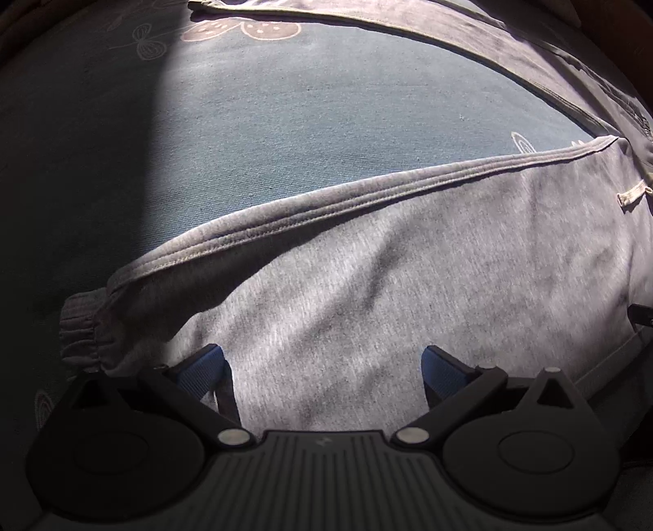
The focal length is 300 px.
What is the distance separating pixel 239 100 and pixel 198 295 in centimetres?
15.7

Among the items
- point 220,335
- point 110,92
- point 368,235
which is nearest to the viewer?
point 220,335

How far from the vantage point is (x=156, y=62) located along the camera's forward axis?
0.728 feet

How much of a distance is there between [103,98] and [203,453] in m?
0.322

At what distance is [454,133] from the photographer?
20.8 cm

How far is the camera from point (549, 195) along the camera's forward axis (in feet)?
0.656

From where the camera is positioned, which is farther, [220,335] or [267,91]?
[267,91]

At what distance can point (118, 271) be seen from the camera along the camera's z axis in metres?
0.141

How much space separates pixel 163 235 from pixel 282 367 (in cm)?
10.5

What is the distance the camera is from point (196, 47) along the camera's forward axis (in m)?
0.232

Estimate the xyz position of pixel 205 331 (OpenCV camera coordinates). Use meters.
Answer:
(-0.061, 0.029, 0.147)

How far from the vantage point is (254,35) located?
9.60 inches

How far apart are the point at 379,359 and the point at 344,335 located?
2.2cm

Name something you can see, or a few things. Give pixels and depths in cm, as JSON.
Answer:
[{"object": "blue patterned cover", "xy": [326, 122], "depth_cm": 20.0}]

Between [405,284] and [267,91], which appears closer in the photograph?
[405,284]

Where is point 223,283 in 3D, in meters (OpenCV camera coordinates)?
(-0.054, 0.005, 0.155)

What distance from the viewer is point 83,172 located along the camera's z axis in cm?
17.4

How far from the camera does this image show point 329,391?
0.472 ft
